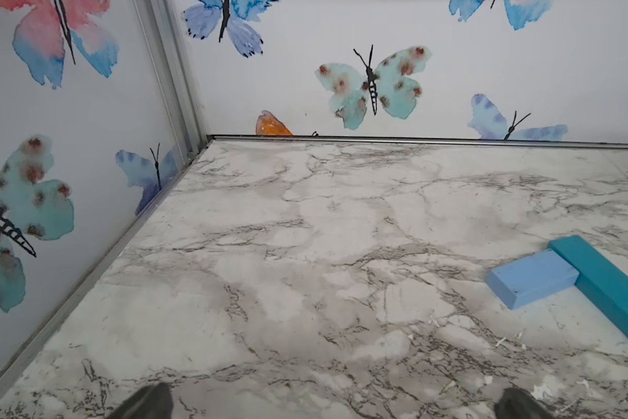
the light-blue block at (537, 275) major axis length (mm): 65
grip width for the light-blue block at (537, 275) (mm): 31
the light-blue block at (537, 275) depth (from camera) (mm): 263
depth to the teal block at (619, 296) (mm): 246
